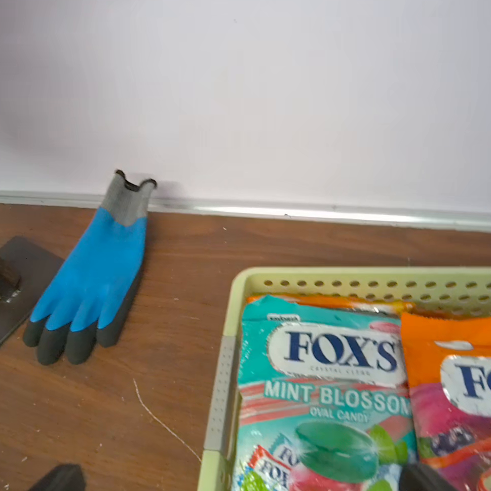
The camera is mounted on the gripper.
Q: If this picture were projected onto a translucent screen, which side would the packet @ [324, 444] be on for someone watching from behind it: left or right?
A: Left.
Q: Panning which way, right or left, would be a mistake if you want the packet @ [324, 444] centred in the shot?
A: Left.
